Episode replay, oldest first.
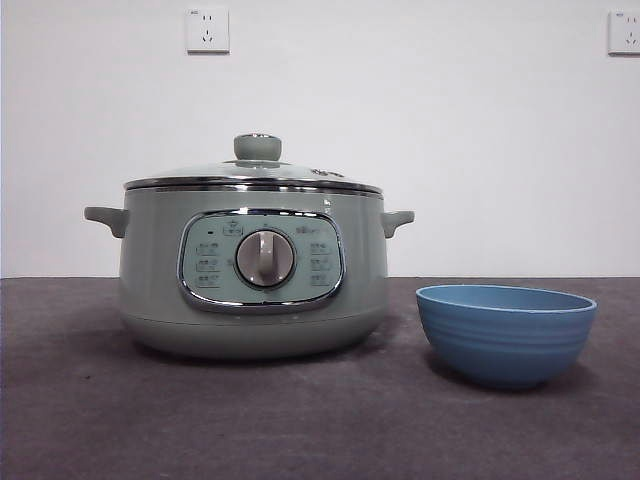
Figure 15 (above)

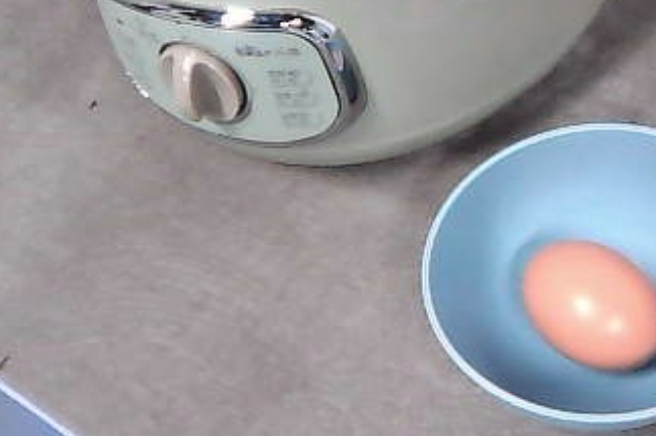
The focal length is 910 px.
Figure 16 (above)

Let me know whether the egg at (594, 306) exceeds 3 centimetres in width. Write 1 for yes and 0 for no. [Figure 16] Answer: 1
